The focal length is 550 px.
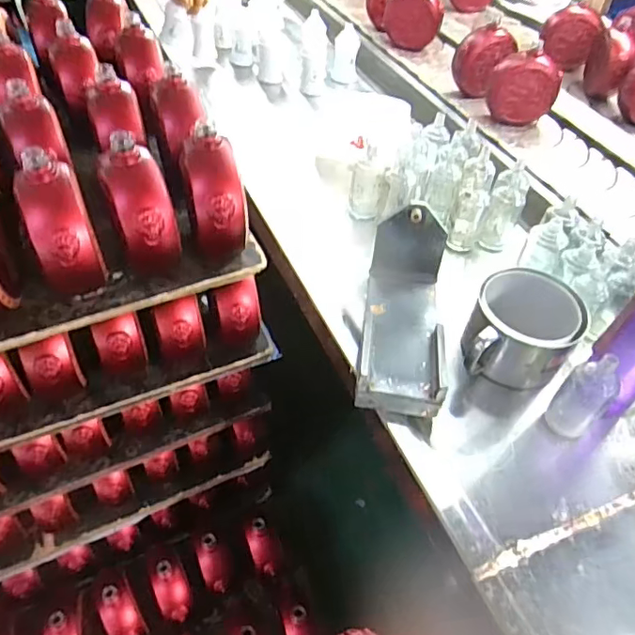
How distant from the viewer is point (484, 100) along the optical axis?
1192 mm

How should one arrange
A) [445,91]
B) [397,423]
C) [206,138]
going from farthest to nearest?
[445,91] > [397,423] > [206,138]

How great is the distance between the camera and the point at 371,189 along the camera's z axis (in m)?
0.90

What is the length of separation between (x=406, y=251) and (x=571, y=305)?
0.23m

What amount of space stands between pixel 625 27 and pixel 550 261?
2.352ft

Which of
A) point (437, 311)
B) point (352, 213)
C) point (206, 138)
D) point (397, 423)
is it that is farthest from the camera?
point (352, 213)

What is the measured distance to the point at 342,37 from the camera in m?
1.29

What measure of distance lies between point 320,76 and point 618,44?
65.6 centimetres

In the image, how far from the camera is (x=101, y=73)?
26.04 inches

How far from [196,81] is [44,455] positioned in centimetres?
94.4

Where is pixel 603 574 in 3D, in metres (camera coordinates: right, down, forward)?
(0.291, 0.261, 0.559)

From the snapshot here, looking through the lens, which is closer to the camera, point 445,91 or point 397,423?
point 397,423

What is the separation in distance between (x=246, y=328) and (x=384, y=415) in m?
0.21

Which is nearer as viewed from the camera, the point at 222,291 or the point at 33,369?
the point at 33,369

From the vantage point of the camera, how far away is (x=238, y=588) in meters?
1.07

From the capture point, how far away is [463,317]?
0.78m

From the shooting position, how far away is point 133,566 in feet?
3.39

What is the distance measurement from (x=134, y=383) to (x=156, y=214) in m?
0.30

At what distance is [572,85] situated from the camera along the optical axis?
133.8 centimetres

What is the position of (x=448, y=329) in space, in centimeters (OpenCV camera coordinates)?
(18.1, 1.6, 76.0)

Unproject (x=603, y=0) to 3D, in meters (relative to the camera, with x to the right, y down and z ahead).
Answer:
(0.877, -0.972, 1.687)

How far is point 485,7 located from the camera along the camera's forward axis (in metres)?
1.63
